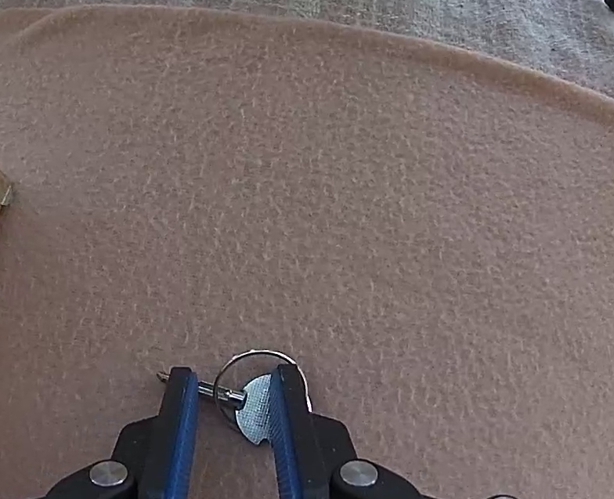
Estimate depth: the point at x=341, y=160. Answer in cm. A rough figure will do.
It's about 15 cm away.

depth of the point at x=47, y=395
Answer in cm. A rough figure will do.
About 12 cm from the camera.

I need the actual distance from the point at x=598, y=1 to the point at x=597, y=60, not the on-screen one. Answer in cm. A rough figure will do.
About 4 cm, straight-line.

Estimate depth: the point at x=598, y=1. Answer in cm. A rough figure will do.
18 cm.

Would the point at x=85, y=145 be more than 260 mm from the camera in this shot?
Nope.

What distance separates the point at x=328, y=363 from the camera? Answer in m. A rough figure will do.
0.13 m.

